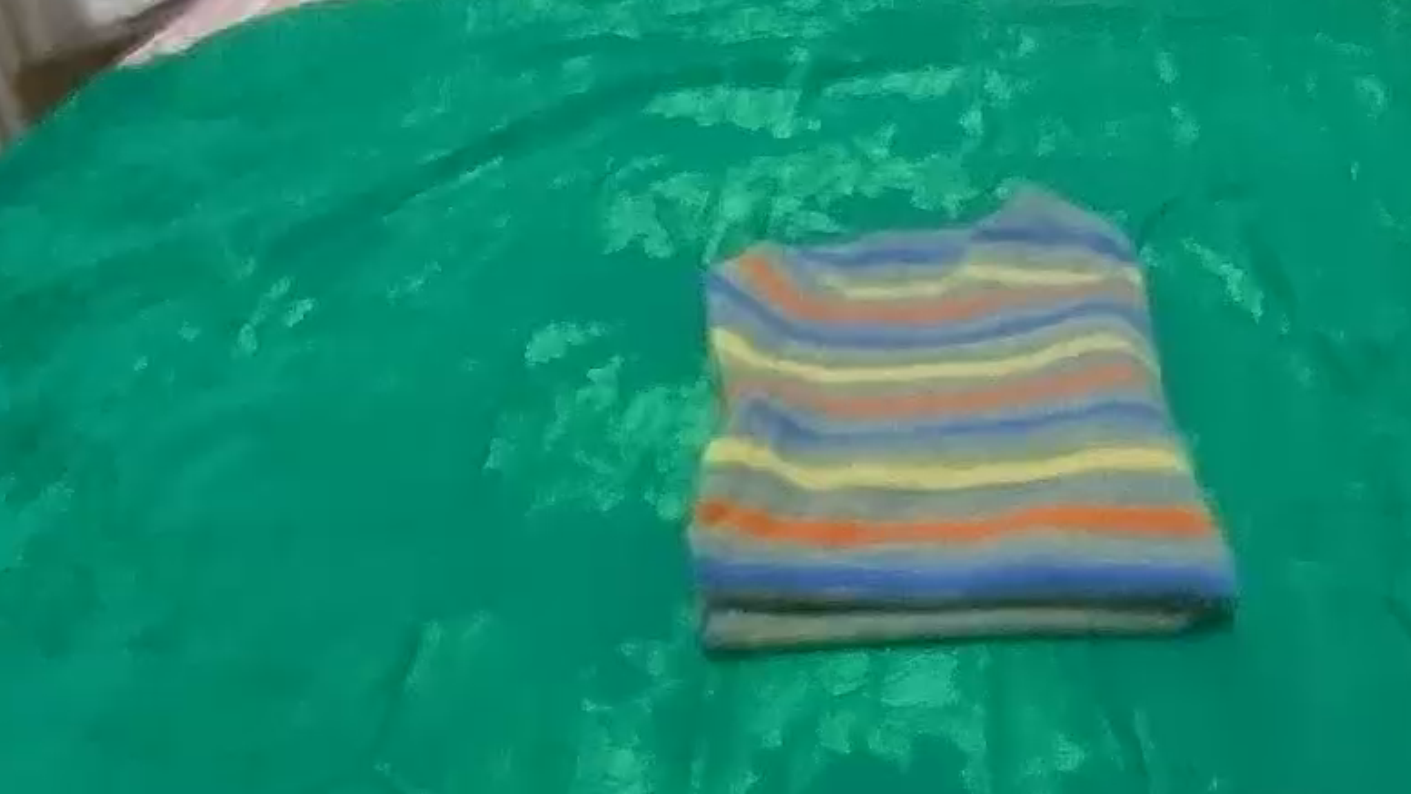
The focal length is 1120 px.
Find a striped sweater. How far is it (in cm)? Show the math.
Location: (952, 435)
Edges: (712, 429), (1170, 409)
Size in the image = √((1170 - 712)² + (429 - 409)²) = 458 px
Real size ≈ 18.4 cm
Distance = focal length × real size / size in the image = 1120 × 18.4 / 458 = 45.0 cm
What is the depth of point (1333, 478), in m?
0.383
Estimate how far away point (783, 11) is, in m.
0.839
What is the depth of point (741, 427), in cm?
43.7
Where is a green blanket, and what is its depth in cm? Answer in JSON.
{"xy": [342, 475], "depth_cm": 45.9}
